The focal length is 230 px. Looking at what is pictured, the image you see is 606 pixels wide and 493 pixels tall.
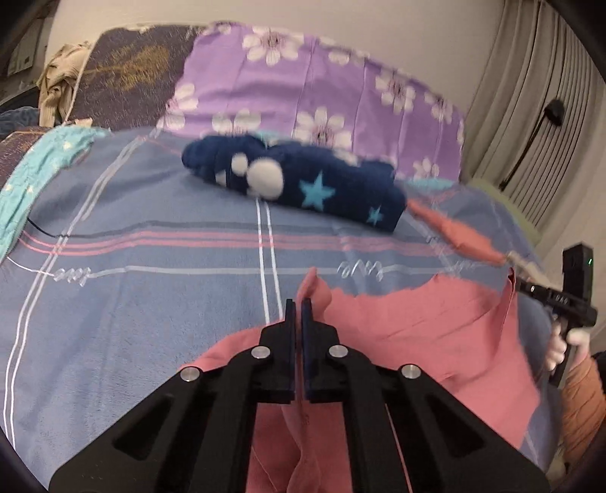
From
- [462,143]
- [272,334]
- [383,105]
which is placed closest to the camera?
[272,334]

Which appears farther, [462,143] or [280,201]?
[462,143]

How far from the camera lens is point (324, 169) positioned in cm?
32.5

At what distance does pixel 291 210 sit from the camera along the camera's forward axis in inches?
13.37

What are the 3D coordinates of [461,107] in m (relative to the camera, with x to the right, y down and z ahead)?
(1.088, -0.934, 1.075)

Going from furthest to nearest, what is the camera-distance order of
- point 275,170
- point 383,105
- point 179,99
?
point 383,105, point 179,99, point 275,170

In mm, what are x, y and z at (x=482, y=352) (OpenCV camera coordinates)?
(211, 124, 185)

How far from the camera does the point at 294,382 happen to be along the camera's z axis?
68 mm

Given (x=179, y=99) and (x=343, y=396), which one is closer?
(x=343, y=396)

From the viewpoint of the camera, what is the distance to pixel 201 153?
0.331m

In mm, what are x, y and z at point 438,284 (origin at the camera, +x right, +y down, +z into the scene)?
(195, 54, 283)

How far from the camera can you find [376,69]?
78.7 centimetres

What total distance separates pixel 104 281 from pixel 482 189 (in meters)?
1.492

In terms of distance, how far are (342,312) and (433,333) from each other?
4.48 inches

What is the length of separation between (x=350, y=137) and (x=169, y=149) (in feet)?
2.251

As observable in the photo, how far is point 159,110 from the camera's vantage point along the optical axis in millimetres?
606

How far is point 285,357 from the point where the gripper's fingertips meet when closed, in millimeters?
52

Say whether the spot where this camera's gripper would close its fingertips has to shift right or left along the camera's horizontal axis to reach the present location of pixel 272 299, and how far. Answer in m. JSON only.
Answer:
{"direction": "left", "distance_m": 0.026}

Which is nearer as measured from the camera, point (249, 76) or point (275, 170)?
point (275, 170)

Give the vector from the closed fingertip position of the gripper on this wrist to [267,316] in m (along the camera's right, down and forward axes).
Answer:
(-0.029, 0.029, 0.070)

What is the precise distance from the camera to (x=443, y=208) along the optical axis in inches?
27.25

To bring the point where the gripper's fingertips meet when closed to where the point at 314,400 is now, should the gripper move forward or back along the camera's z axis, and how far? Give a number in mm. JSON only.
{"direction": "back", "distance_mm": 66}

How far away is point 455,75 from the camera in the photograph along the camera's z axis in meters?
0.912

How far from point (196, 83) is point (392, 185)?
785 millimetres

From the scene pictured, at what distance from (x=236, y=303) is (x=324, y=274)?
0.102 m

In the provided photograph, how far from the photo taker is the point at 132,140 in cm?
38.0

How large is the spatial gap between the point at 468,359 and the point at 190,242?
33.7cm
